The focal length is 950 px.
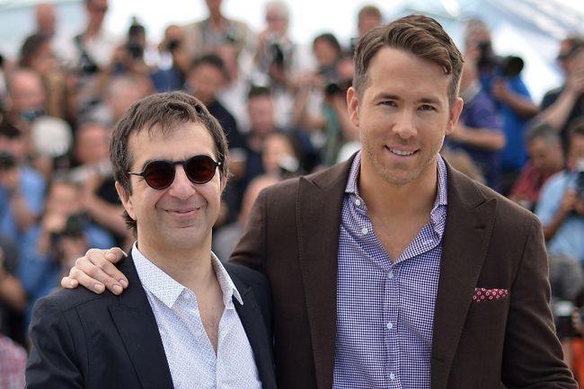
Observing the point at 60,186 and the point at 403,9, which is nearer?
the point at 60,186

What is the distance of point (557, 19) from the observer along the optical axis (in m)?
10.0

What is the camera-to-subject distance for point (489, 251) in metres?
2.92

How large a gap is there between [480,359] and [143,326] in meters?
1.02

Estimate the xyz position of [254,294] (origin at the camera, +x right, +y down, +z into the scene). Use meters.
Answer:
(-0.12, 0.31, 2.95)

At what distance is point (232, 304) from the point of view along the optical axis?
2807 mm

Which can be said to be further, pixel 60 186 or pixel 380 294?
pixel 60 186

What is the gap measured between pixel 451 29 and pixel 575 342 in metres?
4.70

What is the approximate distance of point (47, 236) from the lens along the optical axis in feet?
20.5

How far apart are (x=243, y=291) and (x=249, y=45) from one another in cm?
600

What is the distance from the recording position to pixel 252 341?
2.79 metres

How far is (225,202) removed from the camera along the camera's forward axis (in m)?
6.64

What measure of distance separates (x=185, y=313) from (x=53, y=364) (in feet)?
1.30

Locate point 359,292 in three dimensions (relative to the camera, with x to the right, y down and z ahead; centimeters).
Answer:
(21, 30, 294)

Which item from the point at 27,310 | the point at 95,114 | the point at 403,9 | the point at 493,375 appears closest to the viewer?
the point at 493,375

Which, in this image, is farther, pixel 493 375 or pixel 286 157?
pixel 286 157

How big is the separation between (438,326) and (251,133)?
471 centimetres

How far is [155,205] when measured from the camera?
2635 millimetres

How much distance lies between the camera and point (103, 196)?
677 centimetres

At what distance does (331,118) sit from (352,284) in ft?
15.2

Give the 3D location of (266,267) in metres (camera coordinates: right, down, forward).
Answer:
(-0.08, 0.24, 3.10)

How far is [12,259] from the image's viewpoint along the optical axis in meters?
6.21

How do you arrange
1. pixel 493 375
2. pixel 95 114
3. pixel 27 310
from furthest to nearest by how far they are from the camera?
pixel 95 114
pixel 27 310
pixel 493 375
